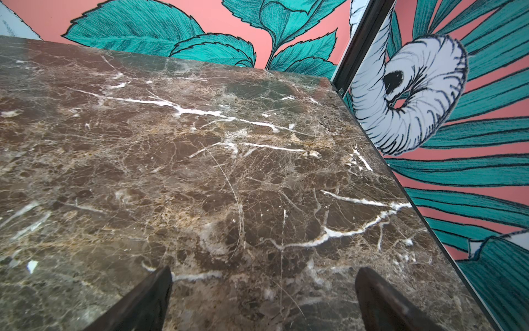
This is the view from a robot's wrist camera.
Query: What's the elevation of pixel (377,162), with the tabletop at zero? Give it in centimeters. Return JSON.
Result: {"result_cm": 0.0}
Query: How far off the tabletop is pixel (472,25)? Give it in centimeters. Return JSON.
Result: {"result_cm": 14.3}
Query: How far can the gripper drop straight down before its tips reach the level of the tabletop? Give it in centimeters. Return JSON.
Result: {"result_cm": 6.1}
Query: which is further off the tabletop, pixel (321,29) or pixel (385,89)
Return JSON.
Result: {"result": "pixel (321,29)"}
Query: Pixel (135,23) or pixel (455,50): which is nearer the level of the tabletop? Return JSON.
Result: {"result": "pixel (135,23)"}
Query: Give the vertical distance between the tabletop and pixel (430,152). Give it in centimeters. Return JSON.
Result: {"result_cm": 1.7}
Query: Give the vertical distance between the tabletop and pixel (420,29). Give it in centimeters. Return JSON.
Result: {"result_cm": 11.8}
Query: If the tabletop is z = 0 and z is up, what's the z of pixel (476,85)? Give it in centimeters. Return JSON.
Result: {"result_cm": 10.1}
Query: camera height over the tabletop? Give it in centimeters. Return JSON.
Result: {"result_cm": 16.4}
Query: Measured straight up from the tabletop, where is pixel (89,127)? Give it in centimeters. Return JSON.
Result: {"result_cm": 0.0}
